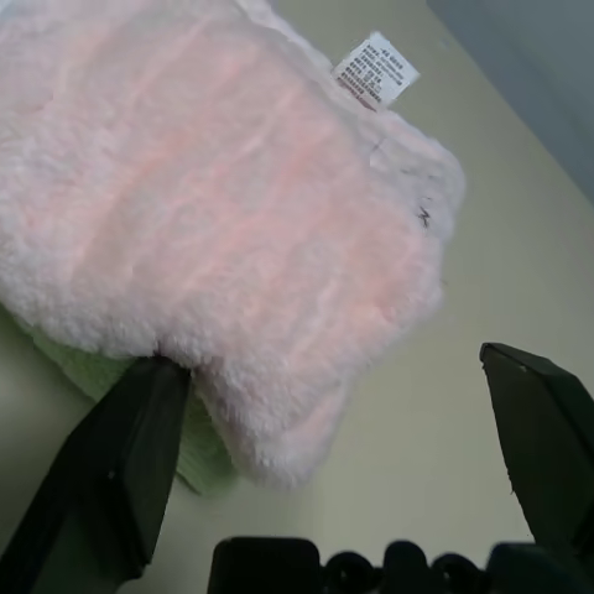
the small white label real width	2.6 cm
depth to the small white label	19.8 cm
